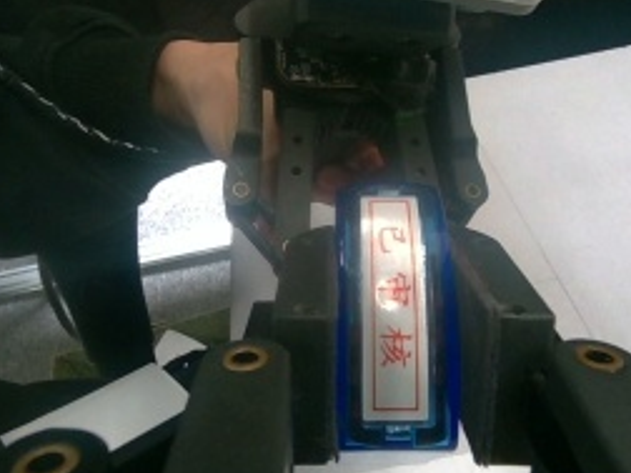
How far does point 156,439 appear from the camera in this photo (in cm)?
6.9

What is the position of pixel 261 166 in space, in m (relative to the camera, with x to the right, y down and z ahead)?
(-0.017, -0.022, 0.174)

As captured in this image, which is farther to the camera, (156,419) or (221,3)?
(221,3)

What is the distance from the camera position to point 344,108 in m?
0.177

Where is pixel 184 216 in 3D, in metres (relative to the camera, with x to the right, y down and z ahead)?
(-0.363, -0.055, 1.532)

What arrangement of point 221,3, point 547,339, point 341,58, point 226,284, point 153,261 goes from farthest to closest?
point 153,261
point 226,284
point 221,3
point 341,58
point 547,339

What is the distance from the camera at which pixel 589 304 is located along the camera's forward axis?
300mm

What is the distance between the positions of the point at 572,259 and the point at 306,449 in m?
0.292

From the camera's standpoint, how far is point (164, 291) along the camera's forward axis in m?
1.350

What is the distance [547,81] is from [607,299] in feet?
0.801

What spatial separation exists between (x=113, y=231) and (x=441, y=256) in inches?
15.23

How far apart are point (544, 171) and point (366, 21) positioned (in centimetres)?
29.3

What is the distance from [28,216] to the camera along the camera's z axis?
298 mm

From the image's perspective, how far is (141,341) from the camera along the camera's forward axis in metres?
0.513

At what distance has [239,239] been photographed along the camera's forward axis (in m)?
0.391

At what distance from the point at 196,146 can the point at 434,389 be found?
0.212 m

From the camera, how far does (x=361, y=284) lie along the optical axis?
9.1 centimetres

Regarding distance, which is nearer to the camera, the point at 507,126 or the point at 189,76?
the point at 189,76

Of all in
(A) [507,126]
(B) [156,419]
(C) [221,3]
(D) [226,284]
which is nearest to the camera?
(B) [156,419]

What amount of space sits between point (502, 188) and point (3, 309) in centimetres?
135.5

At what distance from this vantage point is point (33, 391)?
0.360 m

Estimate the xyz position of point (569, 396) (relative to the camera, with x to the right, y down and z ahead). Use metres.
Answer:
(0.030, 0.019, 0.063)

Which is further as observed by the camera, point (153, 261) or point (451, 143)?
point (153, 261)
